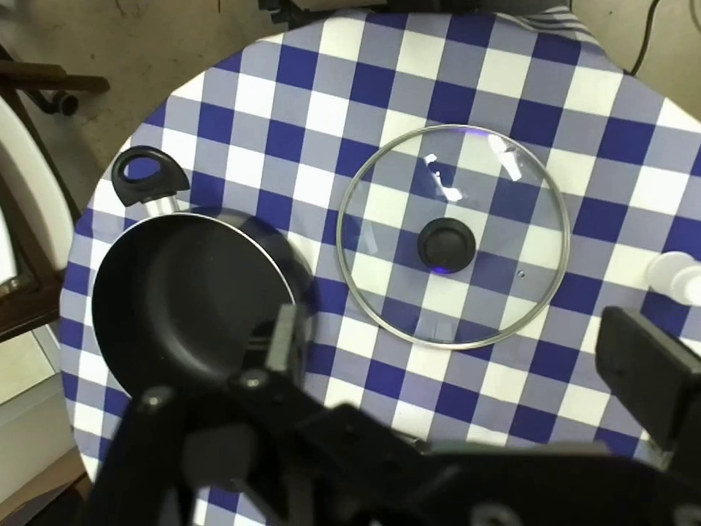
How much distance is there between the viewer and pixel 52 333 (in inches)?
64.65

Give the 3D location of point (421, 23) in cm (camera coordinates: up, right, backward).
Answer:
(24.2, 7.2, -54.2)

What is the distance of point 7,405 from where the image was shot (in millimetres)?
1599

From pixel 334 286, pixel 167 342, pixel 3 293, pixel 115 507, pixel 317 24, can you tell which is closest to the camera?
pixel 115 507

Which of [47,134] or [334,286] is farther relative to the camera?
[47,134]

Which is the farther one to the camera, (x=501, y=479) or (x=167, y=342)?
(x=167, y=342)

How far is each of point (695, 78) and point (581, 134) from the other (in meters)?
0.795

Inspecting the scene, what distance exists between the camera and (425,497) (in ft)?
0.249

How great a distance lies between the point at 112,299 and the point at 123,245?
3.05 inches

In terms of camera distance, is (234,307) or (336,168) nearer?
(336,168)

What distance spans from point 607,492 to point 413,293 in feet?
1.689

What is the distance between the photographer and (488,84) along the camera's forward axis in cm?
53.7

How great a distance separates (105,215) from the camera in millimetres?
716

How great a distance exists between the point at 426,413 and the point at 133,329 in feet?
1.237

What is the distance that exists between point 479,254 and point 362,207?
13.7 centimetres

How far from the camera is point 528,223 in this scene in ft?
1.809

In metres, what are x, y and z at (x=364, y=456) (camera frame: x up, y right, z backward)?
(-0.031, 0.002, -0.087)

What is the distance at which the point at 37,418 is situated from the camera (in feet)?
5.261

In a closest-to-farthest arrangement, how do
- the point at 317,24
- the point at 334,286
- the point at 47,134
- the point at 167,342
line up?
1. the point at 317,24
2. the point at 334,286
3. the point at 167,342
4. the point at 47,134

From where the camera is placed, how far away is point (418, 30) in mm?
545

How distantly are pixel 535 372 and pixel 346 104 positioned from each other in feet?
1.172

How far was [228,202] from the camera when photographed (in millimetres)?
641

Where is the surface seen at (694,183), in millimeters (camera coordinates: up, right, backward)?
(75, 323, -506)
